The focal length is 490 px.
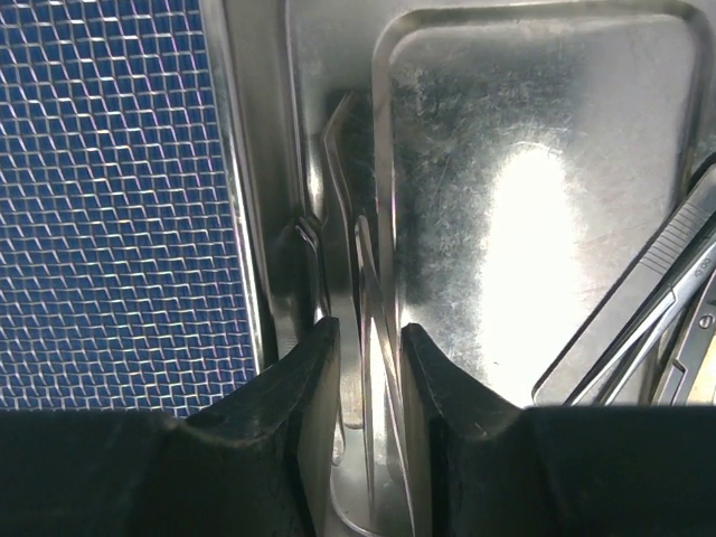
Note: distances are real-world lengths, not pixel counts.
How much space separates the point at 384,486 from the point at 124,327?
4.58 inches

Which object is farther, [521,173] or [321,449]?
[521,173]

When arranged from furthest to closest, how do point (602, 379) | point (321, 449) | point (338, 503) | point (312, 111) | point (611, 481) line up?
point (338, 503) > point (602, 379) > point (312, 111) > point (321, 449) > point (611, 481)

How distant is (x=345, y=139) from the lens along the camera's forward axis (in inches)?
5.78

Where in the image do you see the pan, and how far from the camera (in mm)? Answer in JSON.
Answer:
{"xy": [536, 147], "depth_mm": 143}

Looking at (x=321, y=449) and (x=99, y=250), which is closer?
(x=321, y=449)

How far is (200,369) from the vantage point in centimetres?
18.4

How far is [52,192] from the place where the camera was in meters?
0.166

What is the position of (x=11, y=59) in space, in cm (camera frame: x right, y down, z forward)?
(-10.6, -6.4, 15.2)

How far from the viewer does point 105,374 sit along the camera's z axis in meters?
0.189

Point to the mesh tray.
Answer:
(65, 201)

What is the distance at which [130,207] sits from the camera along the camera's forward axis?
0.541ft

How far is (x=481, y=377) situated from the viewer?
17.1 cm

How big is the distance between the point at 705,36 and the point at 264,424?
0.151m

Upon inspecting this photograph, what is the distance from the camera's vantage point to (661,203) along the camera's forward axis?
145 mm

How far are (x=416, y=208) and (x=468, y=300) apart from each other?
0.118ft

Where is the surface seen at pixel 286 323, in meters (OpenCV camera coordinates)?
(-0.023, 0.018, 0.160)

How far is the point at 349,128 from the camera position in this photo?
146mm
